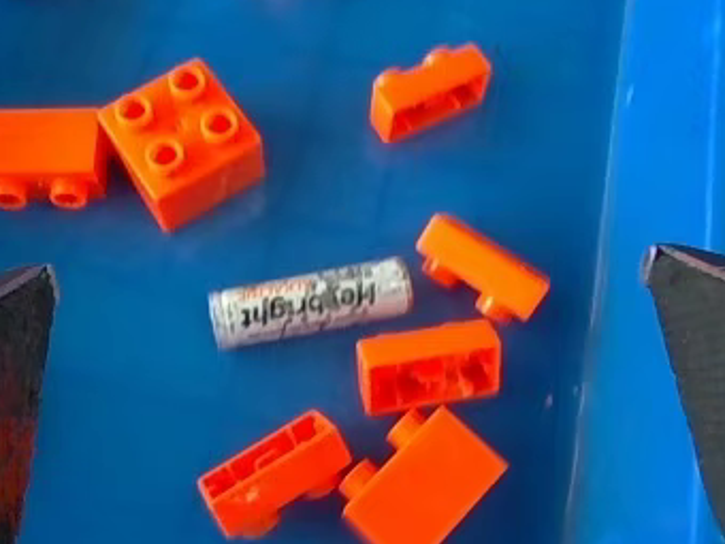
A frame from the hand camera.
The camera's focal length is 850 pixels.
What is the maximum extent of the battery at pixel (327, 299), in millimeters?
45

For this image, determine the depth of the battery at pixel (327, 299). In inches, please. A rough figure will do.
7

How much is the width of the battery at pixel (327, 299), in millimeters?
13

